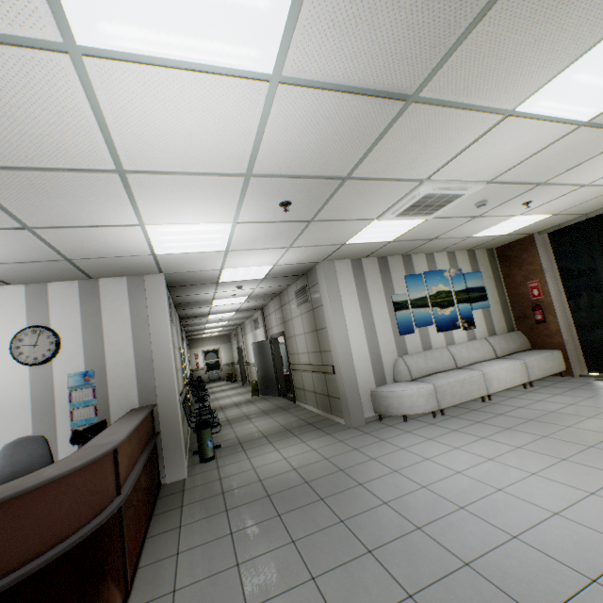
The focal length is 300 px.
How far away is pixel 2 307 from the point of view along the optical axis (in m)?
4.36

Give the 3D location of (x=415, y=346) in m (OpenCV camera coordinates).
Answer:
(2.47, 0.97, 6.55)

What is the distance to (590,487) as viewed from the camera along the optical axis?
276cm

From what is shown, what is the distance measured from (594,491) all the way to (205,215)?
457 cm

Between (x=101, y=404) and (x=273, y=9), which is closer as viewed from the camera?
(x=273, y=9)

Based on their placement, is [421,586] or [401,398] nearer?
[421,586]

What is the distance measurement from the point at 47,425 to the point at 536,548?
5702mm

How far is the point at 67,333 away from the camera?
4555 mm

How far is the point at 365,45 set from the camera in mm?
1666

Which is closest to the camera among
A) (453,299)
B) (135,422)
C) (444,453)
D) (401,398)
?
(135,422)

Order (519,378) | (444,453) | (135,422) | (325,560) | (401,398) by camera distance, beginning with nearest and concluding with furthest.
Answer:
(325,560), (135,422), (444,453), (401,398), (519,378)

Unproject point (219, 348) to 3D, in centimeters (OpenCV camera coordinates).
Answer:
(-614, 348, 2247)

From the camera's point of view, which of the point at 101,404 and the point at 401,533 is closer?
the point at 401,533

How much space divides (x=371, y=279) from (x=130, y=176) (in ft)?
16.5

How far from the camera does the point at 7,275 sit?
4.02 m

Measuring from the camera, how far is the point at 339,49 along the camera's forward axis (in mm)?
1662

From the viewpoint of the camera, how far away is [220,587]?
2342 mm

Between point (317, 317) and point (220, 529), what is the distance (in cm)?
428

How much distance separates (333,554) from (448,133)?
3.67m

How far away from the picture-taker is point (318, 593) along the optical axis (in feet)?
6.98

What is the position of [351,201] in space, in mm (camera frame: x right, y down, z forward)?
(601, -1197, 3598)

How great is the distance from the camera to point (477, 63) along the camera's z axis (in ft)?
6.30

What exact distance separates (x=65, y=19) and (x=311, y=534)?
386 cm
